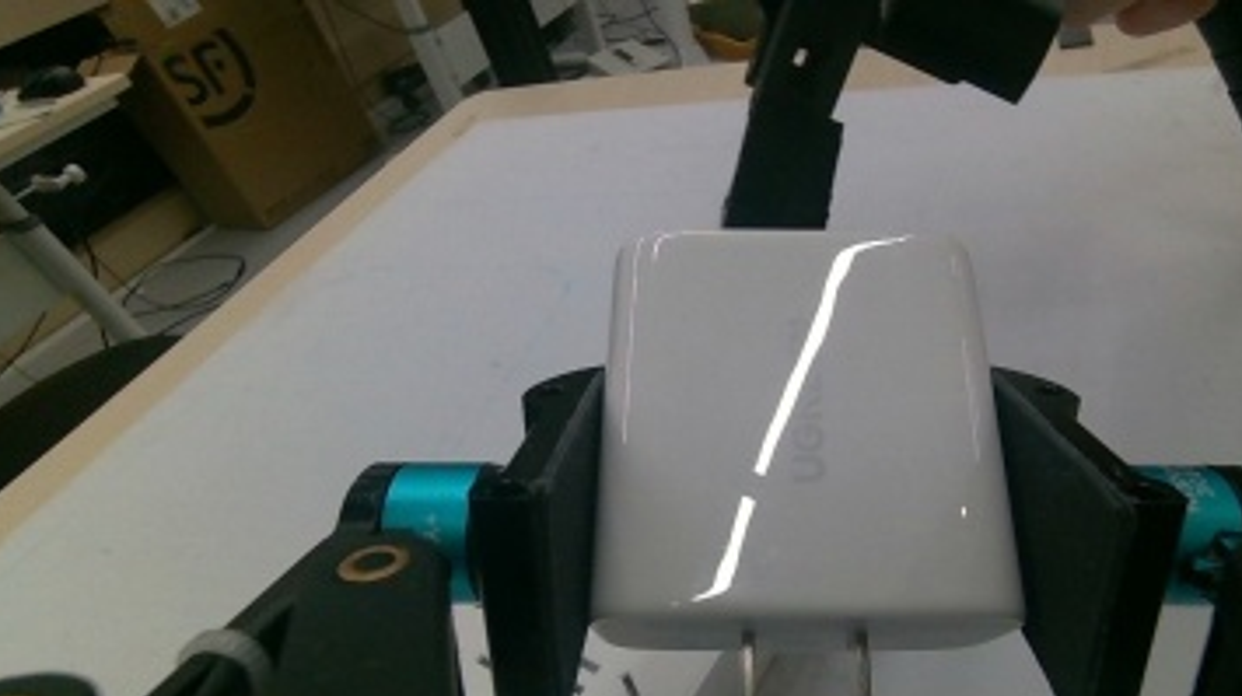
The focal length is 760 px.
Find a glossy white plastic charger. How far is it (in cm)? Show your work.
Pixel: (809, 526)
Edge pixels: (603, 440), (998, 440)
Size in pixels = 998 − 603 = 395 px
True size ≈ 5.0 cm
Distance = focal length × true size / size in pixels = 760 × 5.0 / 395 = 9.6 cm
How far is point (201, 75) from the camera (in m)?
2.286
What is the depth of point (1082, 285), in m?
0.313
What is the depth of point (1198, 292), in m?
0.296
